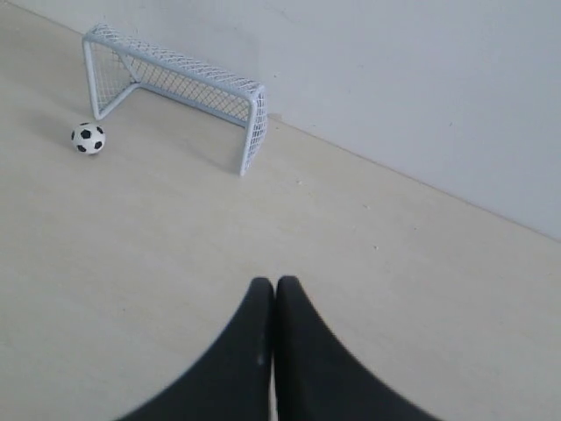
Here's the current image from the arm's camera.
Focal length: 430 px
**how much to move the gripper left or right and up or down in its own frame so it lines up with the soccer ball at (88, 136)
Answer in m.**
To center the soccer ball at (88, 136) on the tool axis, the gripper moves 0.209 m to the left and 0.039 m down.

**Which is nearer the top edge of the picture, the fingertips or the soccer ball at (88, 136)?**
The soccer ball at (88, 136) is nearer the top of the picture than the fingertips.

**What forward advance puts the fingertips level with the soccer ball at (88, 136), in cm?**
38.0 cm along the approach axis.

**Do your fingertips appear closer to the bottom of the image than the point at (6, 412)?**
No.

